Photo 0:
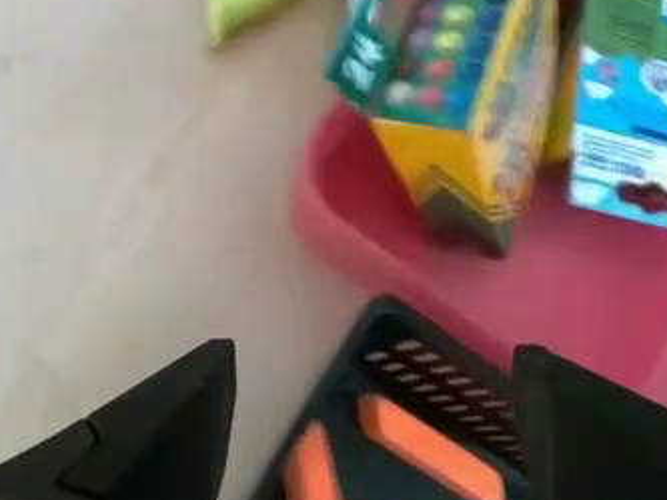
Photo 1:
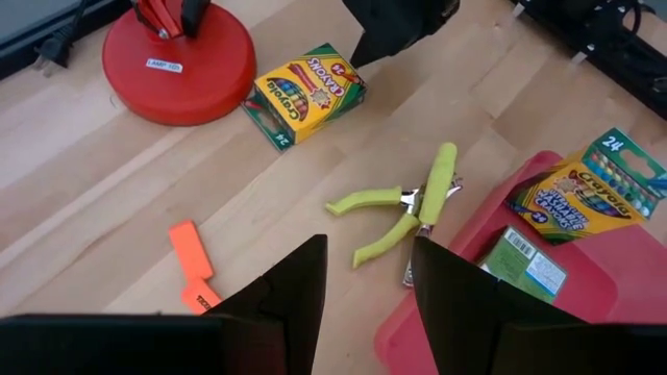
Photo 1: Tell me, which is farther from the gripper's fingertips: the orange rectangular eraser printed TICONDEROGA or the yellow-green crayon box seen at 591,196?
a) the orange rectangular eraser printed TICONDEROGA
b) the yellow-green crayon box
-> b)
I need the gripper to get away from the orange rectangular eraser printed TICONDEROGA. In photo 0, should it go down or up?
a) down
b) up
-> b)
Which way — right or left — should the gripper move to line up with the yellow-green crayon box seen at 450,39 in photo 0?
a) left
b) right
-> b)
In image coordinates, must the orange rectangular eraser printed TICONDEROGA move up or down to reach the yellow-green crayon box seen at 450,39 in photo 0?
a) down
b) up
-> b)
